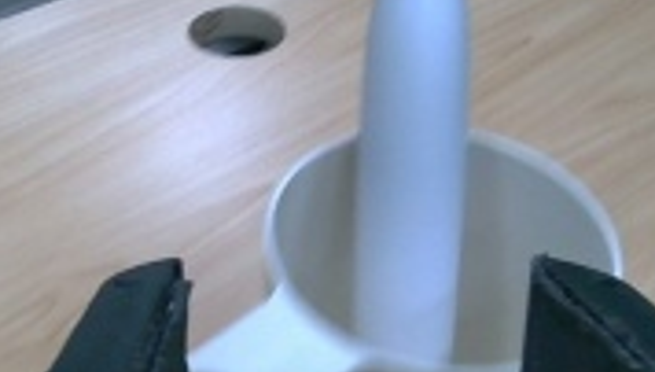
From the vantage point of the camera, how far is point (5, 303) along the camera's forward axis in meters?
0.271

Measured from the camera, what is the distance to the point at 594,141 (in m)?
0.361

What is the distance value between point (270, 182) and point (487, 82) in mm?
126

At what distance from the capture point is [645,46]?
42.3cm

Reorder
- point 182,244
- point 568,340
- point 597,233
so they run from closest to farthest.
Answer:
point 568,340 → point 597,233 → point 182,244

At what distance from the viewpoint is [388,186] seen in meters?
0.169

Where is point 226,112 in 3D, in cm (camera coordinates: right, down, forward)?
(-4.6, -3.2, 36.1)

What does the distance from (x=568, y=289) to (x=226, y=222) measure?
0.226 metres

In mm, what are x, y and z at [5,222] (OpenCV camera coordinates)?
(-124, 14, 301)

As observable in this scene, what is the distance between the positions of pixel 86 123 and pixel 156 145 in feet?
0.116

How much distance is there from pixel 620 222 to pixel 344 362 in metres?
0.218

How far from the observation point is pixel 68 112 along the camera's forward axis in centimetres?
35.4

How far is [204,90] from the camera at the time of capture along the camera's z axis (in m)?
0.373

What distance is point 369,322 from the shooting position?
0.174 metres

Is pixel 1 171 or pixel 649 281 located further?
pixel 1 171

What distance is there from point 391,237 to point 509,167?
4.3cm

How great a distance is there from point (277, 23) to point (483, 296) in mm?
244

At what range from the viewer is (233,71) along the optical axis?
15.18 inches

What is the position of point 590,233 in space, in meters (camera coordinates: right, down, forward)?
(0.059, 0.011, 0.184)

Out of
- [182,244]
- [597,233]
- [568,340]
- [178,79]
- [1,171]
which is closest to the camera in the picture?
[568,340]

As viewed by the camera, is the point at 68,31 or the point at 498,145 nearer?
the point at 498,145

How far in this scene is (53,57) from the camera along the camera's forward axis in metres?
0.387
